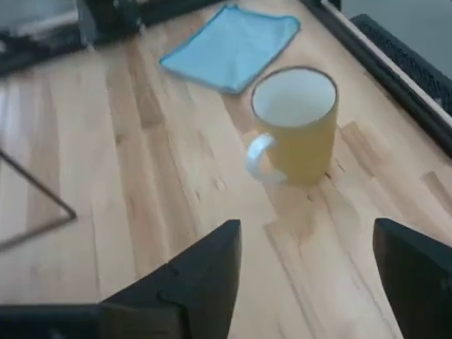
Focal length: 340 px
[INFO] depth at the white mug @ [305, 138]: 34.8 cm.
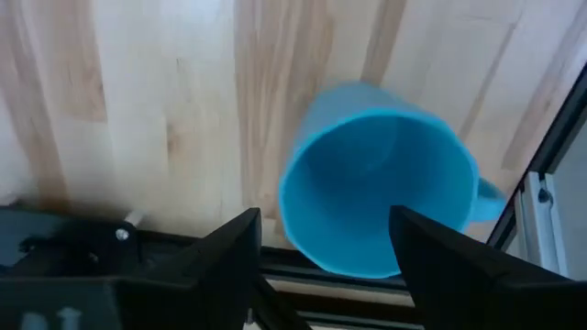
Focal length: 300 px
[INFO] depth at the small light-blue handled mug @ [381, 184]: 20.6 cm.
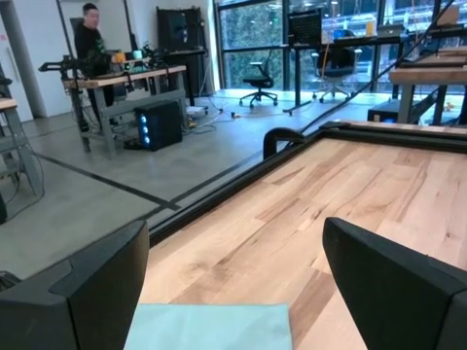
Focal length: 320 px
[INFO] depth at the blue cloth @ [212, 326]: 29.4 cm.
